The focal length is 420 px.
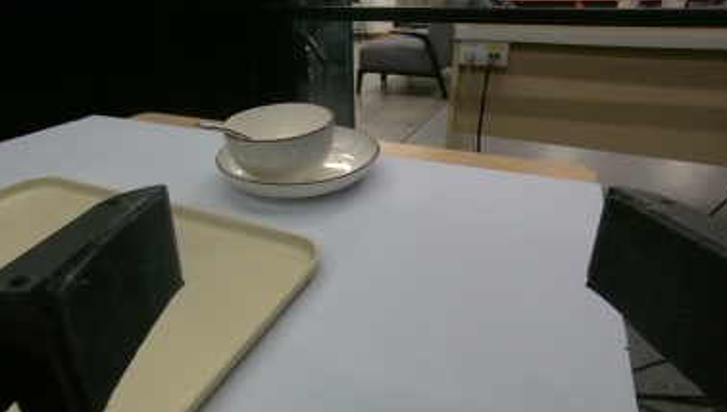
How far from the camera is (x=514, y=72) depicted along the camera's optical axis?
1472mm

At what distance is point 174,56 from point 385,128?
1.677 meters

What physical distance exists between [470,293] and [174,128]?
55.9 centimetres

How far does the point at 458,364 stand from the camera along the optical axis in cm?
24.3

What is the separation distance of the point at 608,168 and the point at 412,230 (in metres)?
2.139

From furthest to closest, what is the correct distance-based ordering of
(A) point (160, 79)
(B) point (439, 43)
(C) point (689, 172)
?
(B) point (439, 43) > (C) point (689, 172) > (A) point (160, 79)

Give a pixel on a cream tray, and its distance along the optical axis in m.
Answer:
[243, 260], 0.334 m

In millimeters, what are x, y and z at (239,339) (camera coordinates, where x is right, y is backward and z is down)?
(-78, -261, 84)

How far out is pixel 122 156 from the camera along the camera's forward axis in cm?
55.5

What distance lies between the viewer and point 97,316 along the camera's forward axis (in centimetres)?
6.5

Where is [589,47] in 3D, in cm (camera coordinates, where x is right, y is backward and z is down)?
(72.0, -133.6, -50.6)

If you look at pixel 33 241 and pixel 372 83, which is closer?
pixel 33 241

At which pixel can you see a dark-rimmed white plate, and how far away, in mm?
(352, 154), 482 mm

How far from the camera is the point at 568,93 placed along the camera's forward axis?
1.431 m

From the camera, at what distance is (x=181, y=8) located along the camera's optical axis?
4.280 ft

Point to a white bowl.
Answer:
(275, 137)

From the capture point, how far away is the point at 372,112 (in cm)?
313.1

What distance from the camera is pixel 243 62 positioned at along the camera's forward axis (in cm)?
158.8

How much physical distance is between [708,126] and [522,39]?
0.633 metres

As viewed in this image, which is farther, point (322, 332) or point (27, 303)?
point (322, 332)
